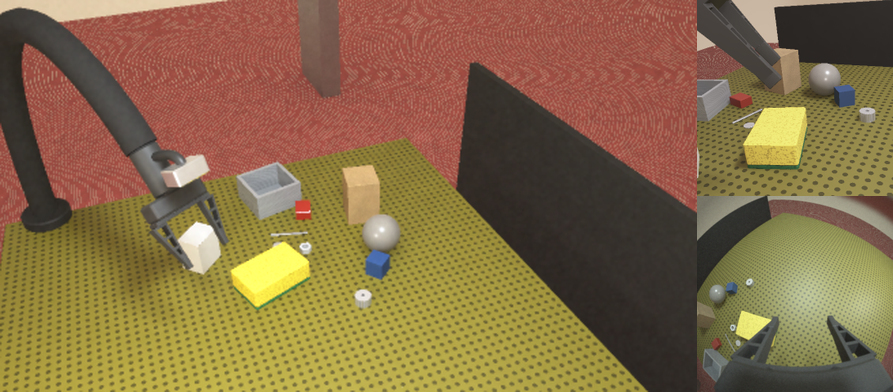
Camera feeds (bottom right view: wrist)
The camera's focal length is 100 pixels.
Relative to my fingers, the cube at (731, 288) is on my left.
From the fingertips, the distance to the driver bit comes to 0.297m.
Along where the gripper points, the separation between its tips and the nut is 0.107m.
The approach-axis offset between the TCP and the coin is 0.080m.
